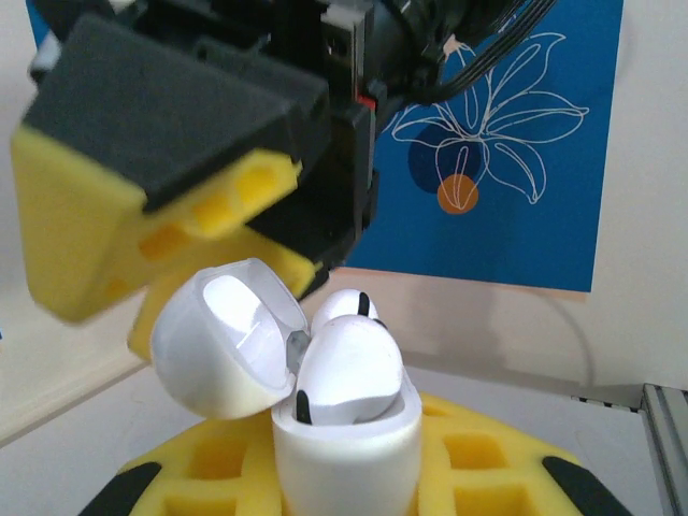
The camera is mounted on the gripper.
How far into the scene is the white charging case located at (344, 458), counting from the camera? 4.9 centimeters.
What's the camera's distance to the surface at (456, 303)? 68.5 centimeters.
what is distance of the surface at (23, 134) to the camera 8.2 centimeters.
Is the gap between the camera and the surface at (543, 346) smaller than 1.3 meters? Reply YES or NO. YES.
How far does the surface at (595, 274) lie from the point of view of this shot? 58.1 centimeters.
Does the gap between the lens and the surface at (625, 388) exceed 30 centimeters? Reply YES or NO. YES.
